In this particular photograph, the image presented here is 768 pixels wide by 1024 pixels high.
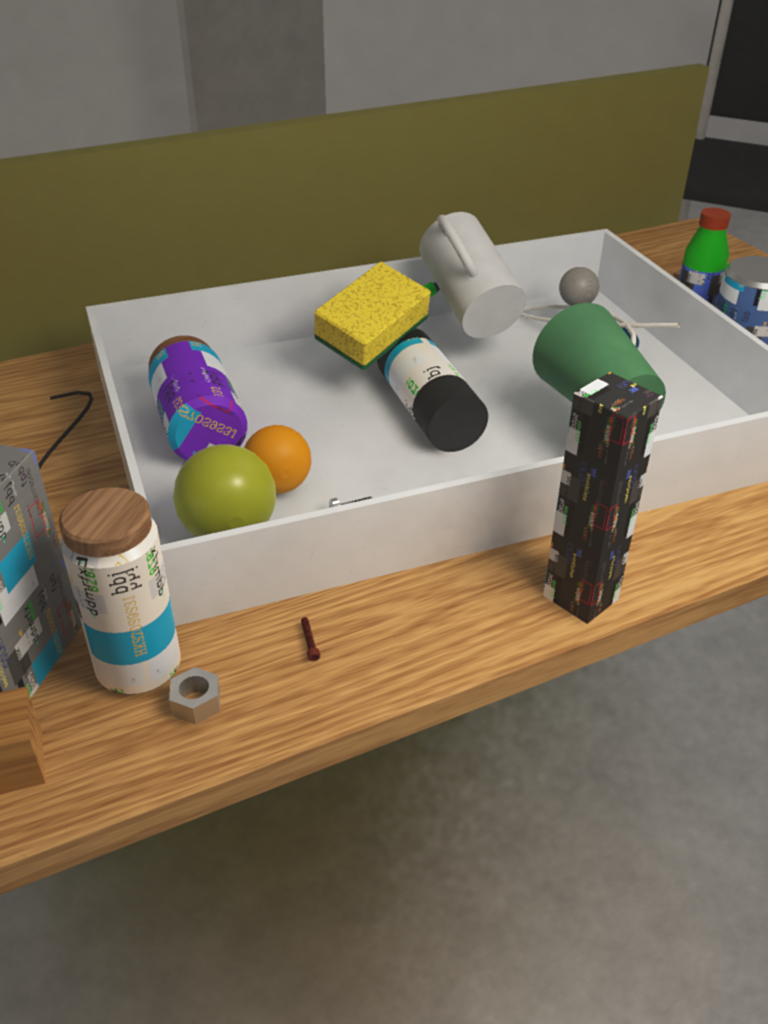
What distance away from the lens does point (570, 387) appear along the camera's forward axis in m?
0.82

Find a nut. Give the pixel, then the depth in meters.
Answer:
[197, 705], 0.638 meters

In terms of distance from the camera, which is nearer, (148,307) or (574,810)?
(148,307)

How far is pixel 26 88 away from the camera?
288.3 centimetres

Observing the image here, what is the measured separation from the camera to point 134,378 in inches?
39.11

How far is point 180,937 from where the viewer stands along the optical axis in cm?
132.5

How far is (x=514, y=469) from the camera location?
0.75 m

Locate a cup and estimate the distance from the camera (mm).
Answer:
[589,352], 807 mm

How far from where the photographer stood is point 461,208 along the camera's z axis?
1229mm

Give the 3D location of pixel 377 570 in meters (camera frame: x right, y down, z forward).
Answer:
(-0.005, 0.046, 0.759)

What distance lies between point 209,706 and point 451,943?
2.776ft

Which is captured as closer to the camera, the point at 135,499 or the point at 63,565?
the point at 135,499

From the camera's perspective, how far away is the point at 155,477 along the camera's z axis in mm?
860

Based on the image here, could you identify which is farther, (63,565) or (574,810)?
(574,810)

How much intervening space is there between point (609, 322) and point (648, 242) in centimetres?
51.6

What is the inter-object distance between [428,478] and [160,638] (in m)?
0.31

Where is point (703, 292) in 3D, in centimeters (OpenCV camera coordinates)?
(34.4, -23.7, 102.9)

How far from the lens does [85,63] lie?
9.504ft

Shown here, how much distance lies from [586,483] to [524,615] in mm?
126
